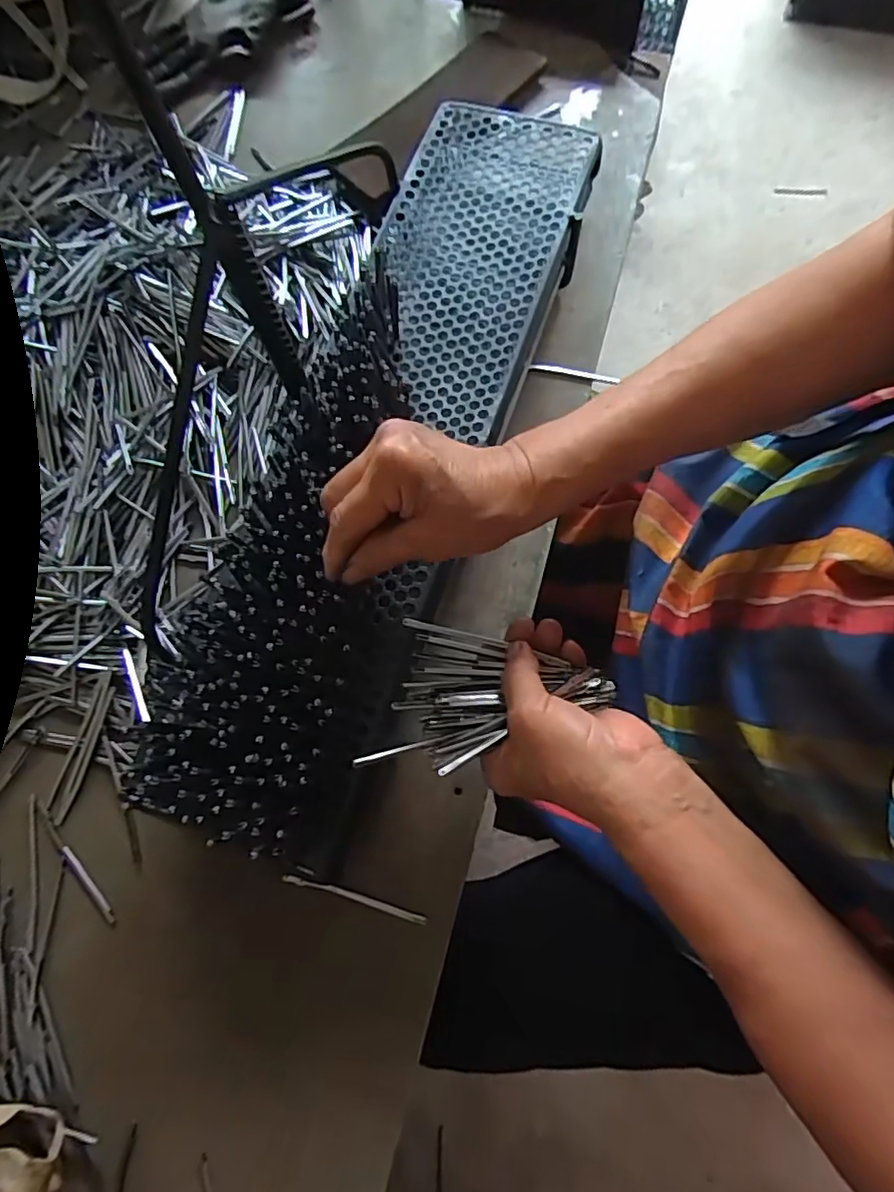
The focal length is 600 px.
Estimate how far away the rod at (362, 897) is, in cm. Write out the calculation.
Edges: (283, 875), (426, 922)
Real span ≈ 10.6 cm
Apparent span = √((426 - 283)² + (922 - 875)²) = 151 px
Distance = focal length · real span / apparent span = 600 · 10.6 / 151 = 42.1 cm
